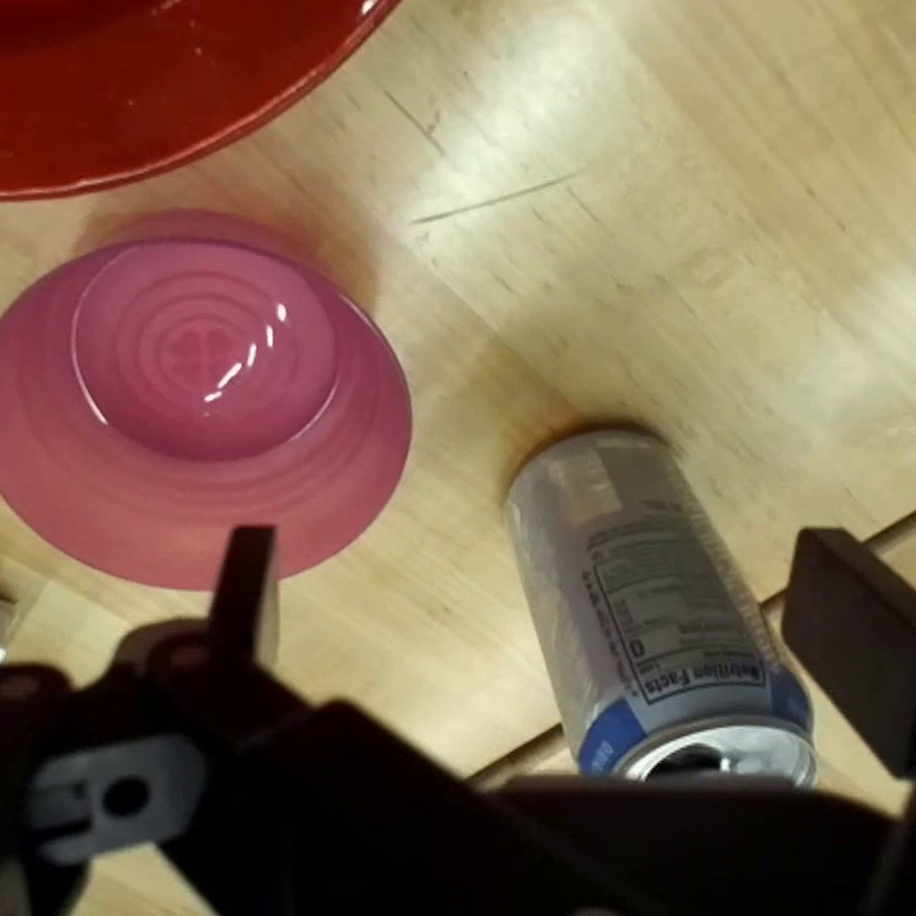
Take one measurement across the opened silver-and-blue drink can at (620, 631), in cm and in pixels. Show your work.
Physical size ≈ 6.1 cm
Edges: (543, 653), (751, 594)
Size in the image = √((751 - 543)² + (653 - 594)²) = 216 px
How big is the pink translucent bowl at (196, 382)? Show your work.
Physical size ≈ 11.5 cm
Edges: (50, 273), (331, 554)
Size in the image = √((331 - 50)² + (554 - 273)²) = 397 px
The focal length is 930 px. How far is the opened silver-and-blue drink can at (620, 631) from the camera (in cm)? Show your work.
Distance from the camera = focal length · physical size / size in the image = 930 · 6.1 / 216 = 26.3 cm
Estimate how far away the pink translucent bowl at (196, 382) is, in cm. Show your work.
Distance from the camera = focal length · physical size / size in the image = 930 · 11.5 / 397 = 26.9 cm
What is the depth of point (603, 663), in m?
0.252
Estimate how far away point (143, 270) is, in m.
0.274
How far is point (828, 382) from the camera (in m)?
0.317
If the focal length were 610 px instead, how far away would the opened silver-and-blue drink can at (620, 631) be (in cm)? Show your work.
Distance from the camera = focal length · physical size / size in the image = 610 · 6.1 / 216 = 17.2 cm
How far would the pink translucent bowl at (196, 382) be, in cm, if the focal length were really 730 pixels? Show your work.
Distance from the camera = focal length · physical size / size in the image = 730 · 11.5 / 397 = 21.1 cm
